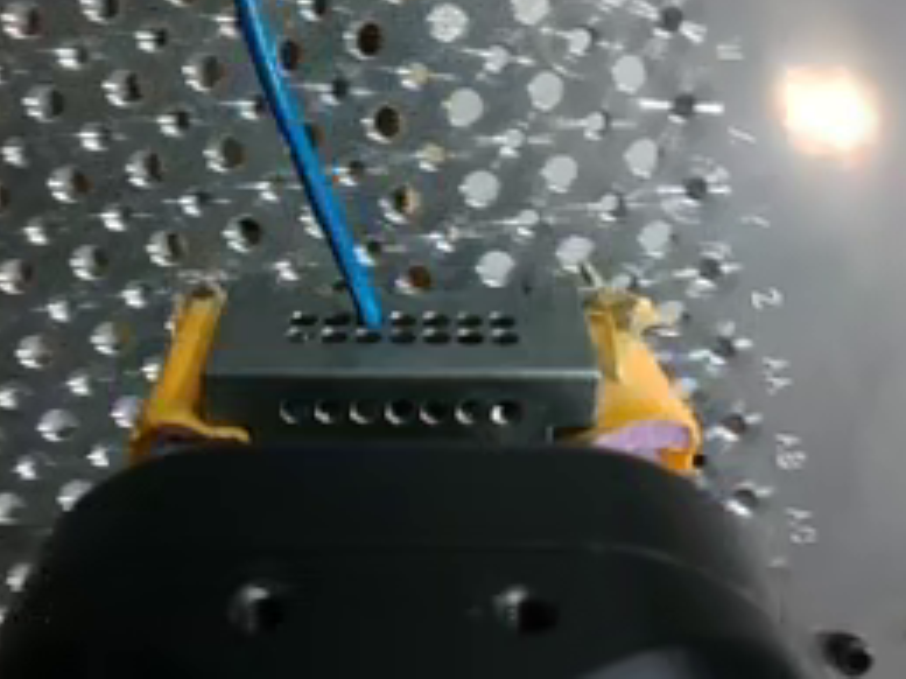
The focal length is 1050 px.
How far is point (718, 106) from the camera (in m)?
0.263
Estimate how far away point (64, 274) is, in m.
0.273
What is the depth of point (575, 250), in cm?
27.4
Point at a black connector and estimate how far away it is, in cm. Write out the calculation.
Location: (397, 386)
Opposite edges: (208, 358), (596, 363)
Size in the image = sqrt((596 - 208)**2 + (363 - 358)**2) = 388 px
True size ~ 4.1 cm
Distance from the camera = focal length * true size / size in the image = 1050 * 4.1 / 388 = 11.1 cm
